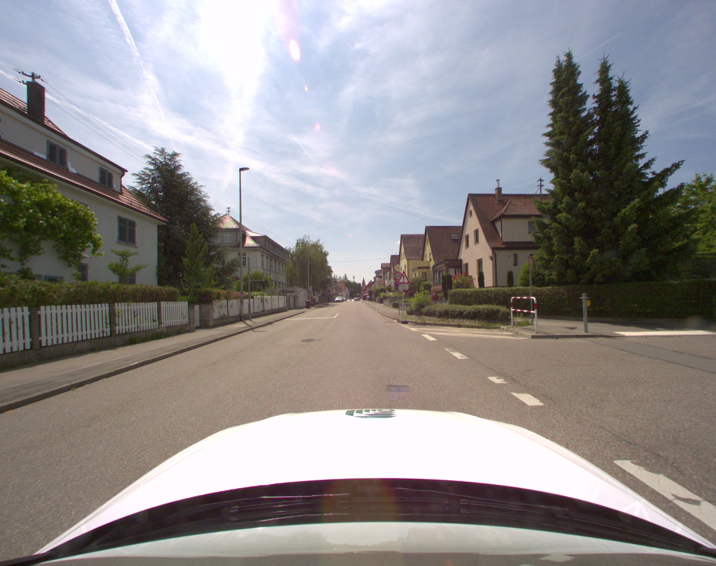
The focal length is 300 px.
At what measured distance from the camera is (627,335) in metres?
9.44

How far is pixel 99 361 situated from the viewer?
295 inches

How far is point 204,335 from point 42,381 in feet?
21.9

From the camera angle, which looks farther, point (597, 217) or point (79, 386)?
point (597, 217)

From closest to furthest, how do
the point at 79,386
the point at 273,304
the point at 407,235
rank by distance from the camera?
the point at 79,386 < the point at 273,304 < the point at 407,235

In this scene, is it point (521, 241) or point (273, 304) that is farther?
point (273, 304)

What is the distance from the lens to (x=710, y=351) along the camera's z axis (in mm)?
6789

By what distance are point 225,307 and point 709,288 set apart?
22002 mm

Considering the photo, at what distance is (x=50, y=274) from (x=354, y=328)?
40.1 ft

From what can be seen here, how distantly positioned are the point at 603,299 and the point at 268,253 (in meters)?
41.2

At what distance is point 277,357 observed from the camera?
7.55m

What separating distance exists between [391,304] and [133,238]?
2586cm

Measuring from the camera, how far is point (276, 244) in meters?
52.2

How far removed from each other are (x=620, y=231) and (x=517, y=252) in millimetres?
12568

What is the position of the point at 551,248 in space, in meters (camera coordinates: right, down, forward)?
(9.51, -1.68, 14.77)

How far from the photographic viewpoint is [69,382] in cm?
580

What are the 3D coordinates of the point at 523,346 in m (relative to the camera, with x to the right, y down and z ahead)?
(4.56, 1.72, 8.16)

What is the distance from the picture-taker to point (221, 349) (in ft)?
31.2

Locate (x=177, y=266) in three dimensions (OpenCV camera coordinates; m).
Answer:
(-13.78, -1.20, 23.68)

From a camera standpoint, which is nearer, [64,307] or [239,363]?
[239,363]

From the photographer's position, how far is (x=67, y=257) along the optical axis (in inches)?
508

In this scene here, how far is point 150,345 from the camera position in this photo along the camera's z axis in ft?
32.1

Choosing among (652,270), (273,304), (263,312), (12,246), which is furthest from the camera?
(273,304)
